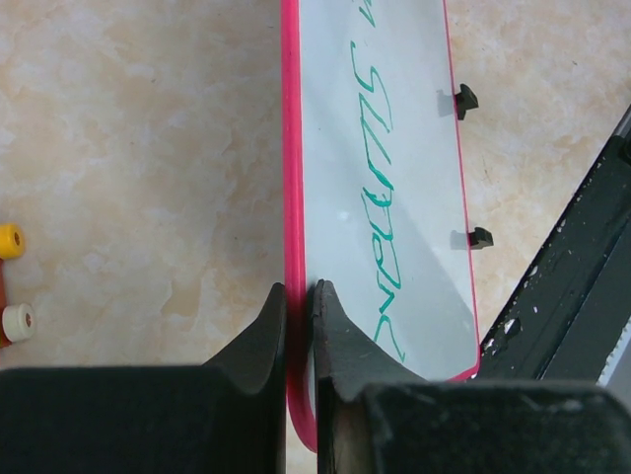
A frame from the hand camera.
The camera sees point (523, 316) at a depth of 43 centimetres.
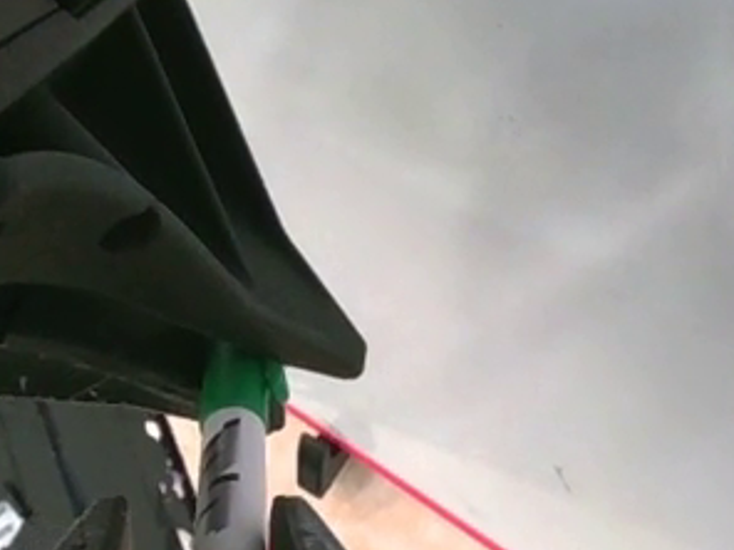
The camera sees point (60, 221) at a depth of 12 centimetres.
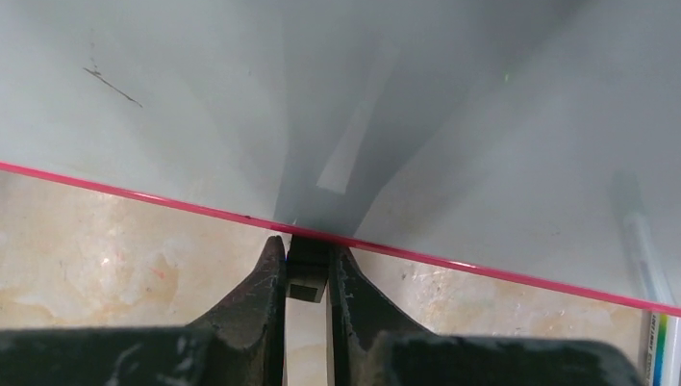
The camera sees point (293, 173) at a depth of 13 centimetres.
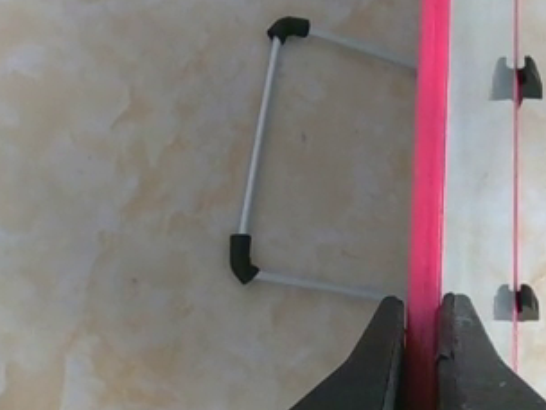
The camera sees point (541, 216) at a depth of 48 centimetres.
